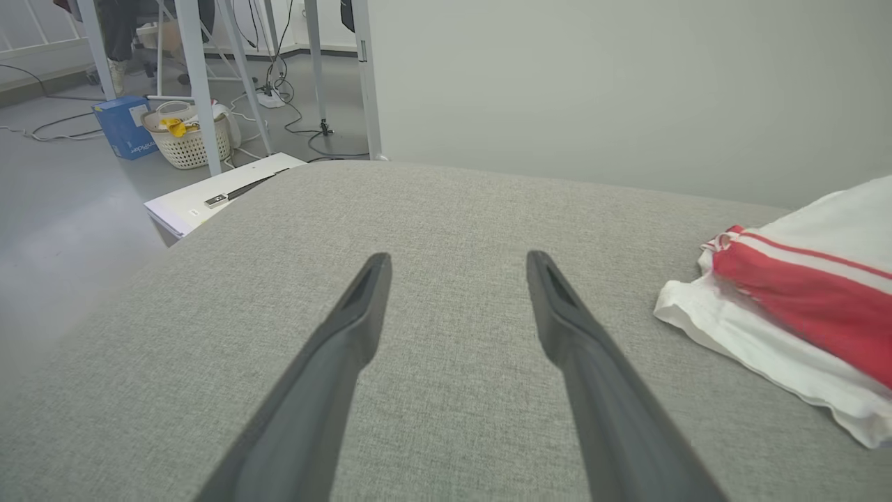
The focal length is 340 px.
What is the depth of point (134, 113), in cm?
108.9
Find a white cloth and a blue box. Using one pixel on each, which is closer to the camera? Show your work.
White cloth: pixel (704, 307), depth ≈ 19.7 cm
Blue box: pixel (119, 112), depth ≈ 106.0 cm
Depths: 19.7 < 106.0
Closer: white cloth
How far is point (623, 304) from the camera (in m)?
0.22
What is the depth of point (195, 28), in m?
0.74
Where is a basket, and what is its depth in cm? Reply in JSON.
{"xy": [184, 152], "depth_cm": 103.6}
